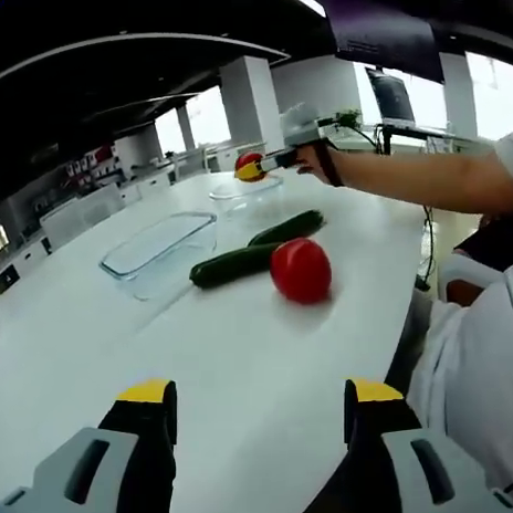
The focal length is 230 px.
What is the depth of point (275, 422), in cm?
14.7
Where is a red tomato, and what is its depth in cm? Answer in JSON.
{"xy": [300, 261], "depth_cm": 23.0}
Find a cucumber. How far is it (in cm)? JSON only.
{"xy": [228, 267], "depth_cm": 30.3}
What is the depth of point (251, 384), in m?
0.180
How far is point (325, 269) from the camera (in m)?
0.239
